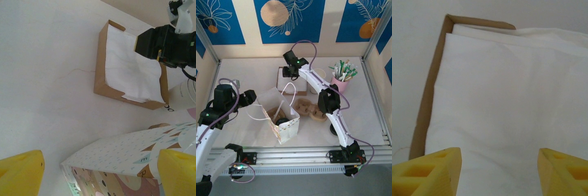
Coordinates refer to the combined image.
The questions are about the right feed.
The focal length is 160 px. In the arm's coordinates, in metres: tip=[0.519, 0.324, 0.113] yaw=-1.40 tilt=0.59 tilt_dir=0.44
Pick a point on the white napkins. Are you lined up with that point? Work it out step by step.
White napkins: at (530, 90)
Going straight down, the gripper lands at: (508, 141)
Gap right in the picture ≈ 0.020 m
Gap up in the picture ≈ 0.044 m
Picture right, in the arm's axes = (cos(yaw), sin(yaw)) = (cos(-1.40), sin(-1.40)) = (0.170, -0.985)
Picture up, in the arm's axes = (-sin(yaw), cos(yaw)) = (0.985, 0.170)
Move = gap right × picture right + gap up × picture up = 0.020 × (0.170, -0.985) + 0.044 × (0.985, 0.170) = (0.047, -0.012) m
Target = tip + move = (0.519, 0.324) + (0.047, -0.012) = (0.566, 0.312) m
Length of the move = √(0.047² + (-0.012)²) = 0.049 m
Lined up (within 0.02 m)? 0.049 ≥ 0.02, so no
